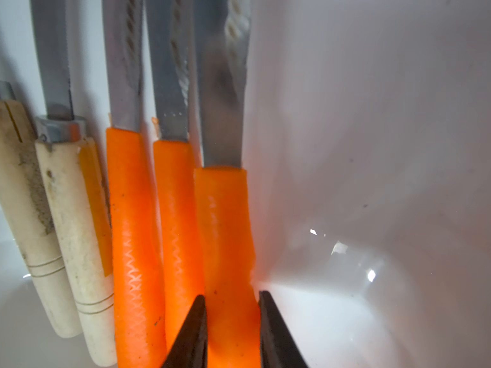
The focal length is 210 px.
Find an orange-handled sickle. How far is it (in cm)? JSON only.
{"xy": [221, 190], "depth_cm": 7.1}
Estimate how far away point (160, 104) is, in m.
0.084
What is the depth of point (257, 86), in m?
0.076
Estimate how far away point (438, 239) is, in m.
0.075
